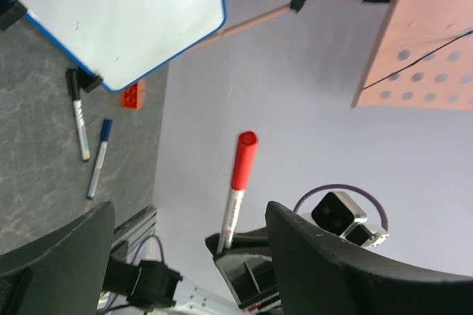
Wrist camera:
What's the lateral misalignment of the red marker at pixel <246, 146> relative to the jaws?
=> 1.3 in to the right
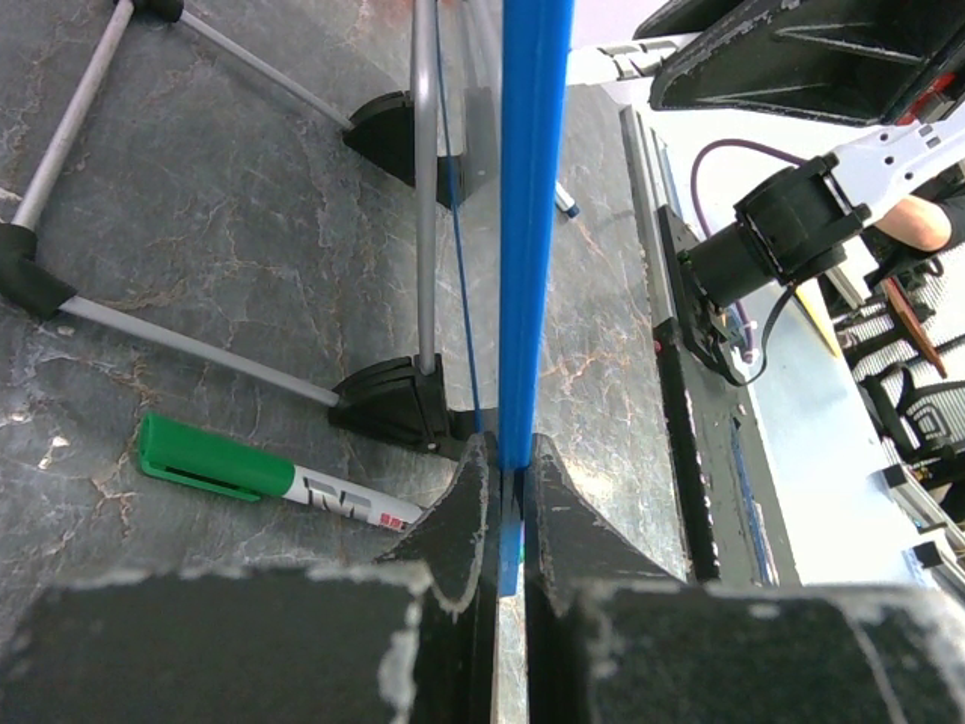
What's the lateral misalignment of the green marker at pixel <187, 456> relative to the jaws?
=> 3.4 in to the left
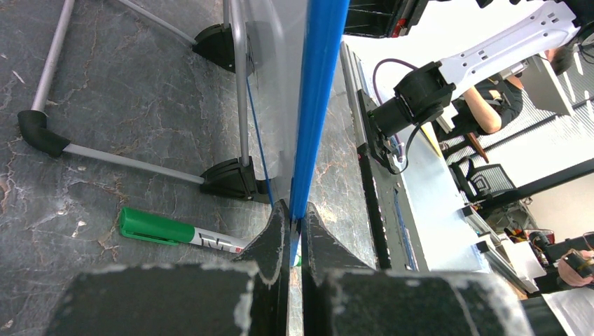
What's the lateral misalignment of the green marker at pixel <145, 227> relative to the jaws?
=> 3.3 in to the left
